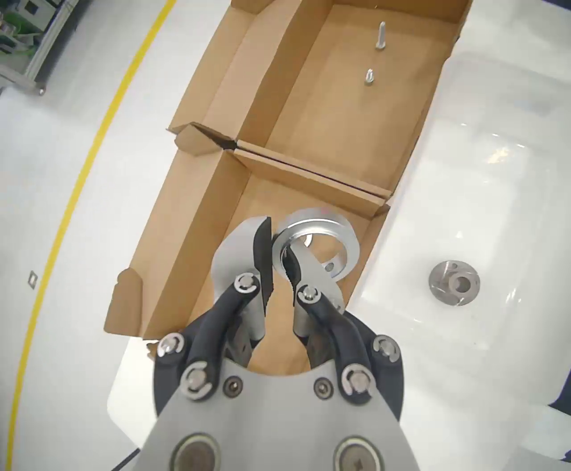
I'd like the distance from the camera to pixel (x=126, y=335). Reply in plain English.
Approximately 31.1 cm.
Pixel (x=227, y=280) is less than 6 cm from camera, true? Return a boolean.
False
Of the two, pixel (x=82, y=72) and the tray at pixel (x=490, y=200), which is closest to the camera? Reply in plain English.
The tray at pixel (x=490, y=200), it seems.
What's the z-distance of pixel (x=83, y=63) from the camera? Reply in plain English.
Estimated at 158.4 cm.
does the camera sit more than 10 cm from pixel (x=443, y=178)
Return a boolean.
True
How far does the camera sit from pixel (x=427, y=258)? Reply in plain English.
27.3 cm, roughly.
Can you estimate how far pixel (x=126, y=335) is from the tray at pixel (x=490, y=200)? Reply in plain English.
Best guess: 54.2 cm.
